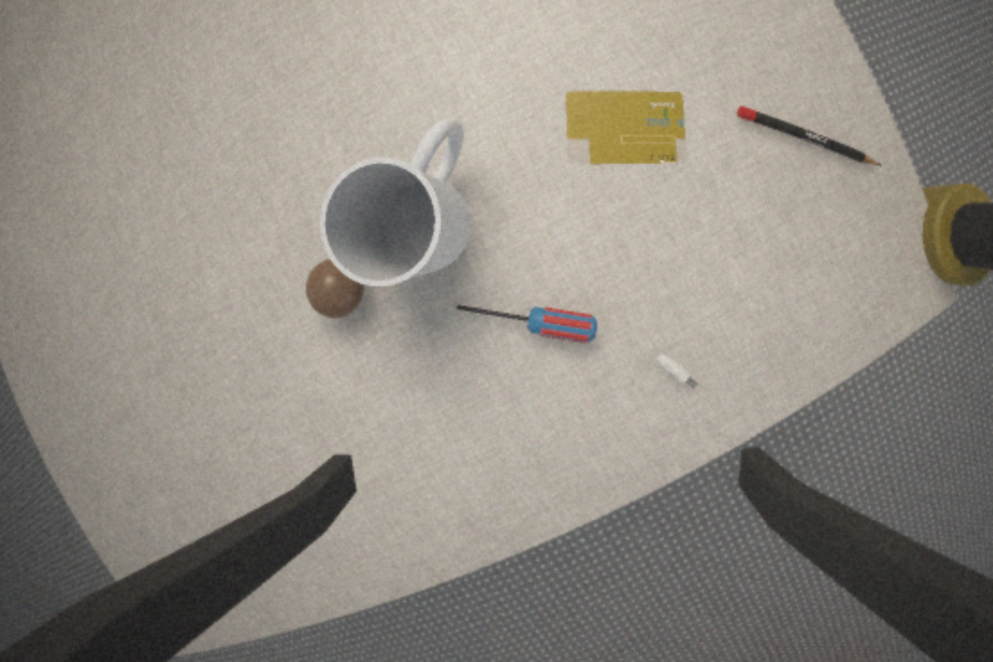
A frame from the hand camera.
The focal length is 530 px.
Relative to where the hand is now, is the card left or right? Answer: Right
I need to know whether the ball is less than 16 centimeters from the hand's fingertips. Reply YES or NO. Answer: NO
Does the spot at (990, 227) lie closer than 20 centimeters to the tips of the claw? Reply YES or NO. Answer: NO
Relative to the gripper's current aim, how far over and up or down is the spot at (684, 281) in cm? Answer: Right by 9.6 centimeters and up by 2.8 centimeters
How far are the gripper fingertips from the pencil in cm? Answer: 34.3 centimeters
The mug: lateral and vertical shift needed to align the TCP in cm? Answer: Left by 10.9 centimeters and up by 7.7 centimeters
